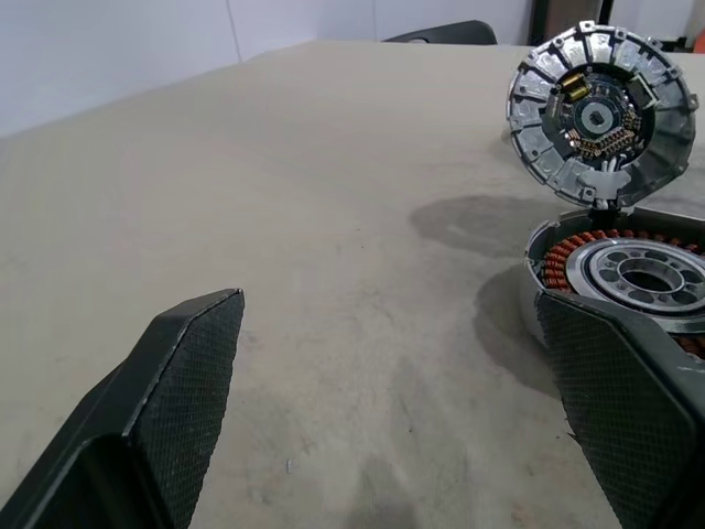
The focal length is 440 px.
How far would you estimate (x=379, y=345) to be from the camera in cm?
17.3

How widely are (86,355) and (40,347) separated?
0.026 metres

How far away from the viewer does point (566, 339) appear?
89 mm

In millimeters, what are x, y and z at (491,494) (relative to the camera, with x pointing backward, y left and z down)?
(-123, -41, 65)

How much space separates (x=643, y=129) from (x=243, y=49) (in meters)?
0.650

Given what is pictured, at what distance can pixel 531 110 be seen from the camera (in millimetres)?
195

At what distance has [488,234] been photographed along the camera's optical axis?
230mm

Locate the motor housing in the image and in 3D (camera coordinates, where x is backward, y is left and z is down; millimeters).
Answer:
[633, 270], at (-172, -115, 1)

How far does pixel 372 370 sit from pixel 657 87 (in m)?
0.167

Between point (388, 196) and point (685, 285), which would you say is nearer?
point (685, 285)

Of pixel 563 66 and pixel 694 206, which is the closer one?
pixel 563 66

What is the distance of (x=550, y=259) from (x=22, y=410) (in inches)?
8.59

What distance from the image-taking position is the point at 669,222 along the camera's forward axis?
0.609 feet

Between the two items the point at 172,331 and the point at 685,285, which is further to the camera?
the point at 685,285

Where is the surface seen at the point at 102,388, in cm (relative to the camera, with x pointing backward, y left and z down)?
(-6.4, 3.6, 1.8)

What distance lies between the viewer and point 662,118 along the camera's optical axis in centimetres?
17.8

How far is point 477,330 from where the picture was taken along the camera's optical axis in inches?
6.89

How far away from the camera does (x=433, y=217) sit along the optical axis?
0.247 metres
